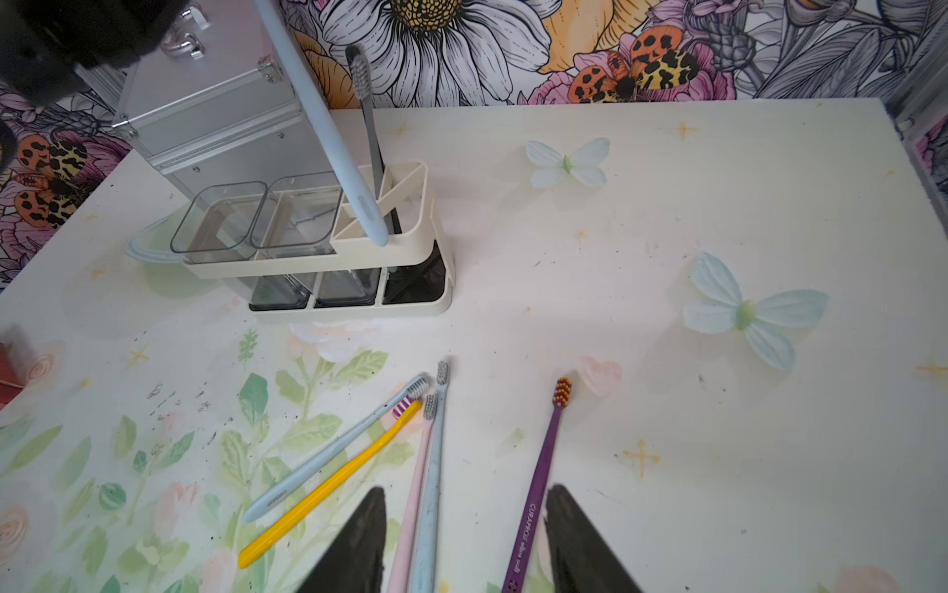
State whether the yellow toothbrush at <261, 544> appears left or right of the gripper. Left.
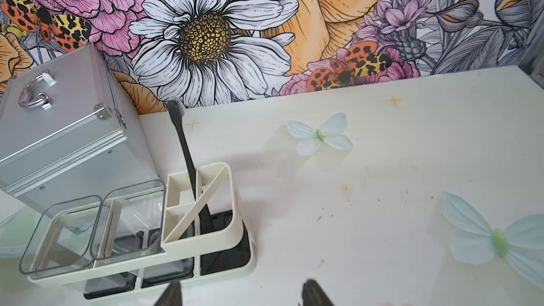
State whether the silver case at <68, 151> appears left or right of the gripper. Left.
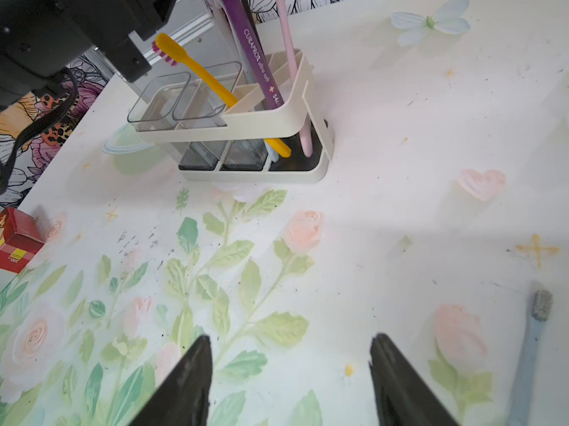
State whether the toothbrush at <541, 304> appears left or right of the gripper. Right.
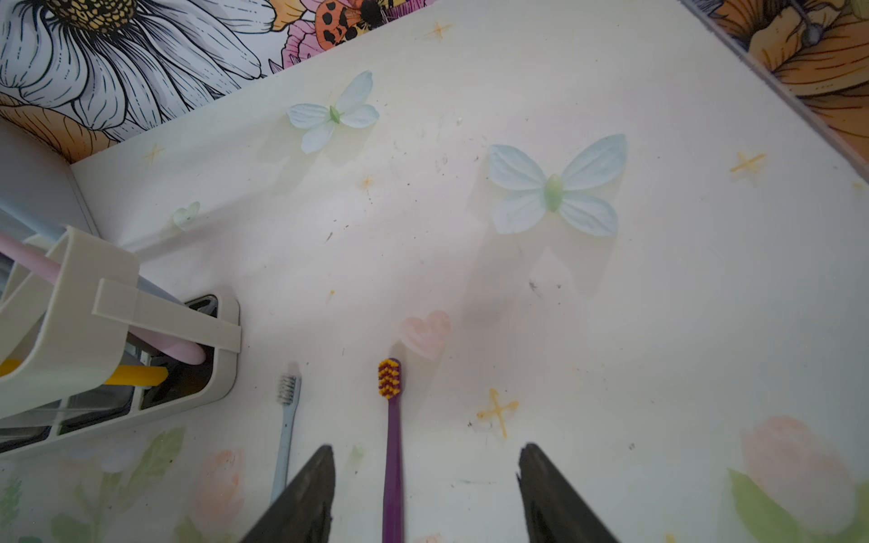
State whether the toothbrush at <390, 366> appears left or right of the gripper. Left.
